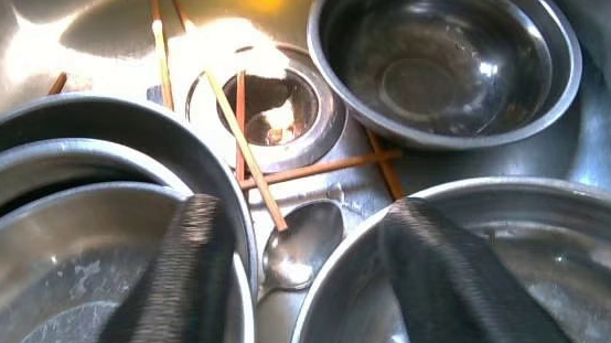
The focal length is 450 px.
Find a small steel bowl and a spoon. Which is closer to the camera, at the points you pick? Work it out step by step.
Small steel bowl: at (446, 43), depth ~ 30.7 cm
Spoon: at (302, 242), depth ~ 25.0 cm
Depths: 25.0 < 30.7
Closer to the camera: spoon
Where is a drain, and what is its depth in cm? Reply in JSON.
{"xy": [275, 110], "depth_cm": 31.4}
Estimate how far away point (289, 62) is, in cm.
33.0
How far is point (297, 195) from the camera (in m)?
0.27
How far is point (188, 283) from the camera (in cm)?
6.8
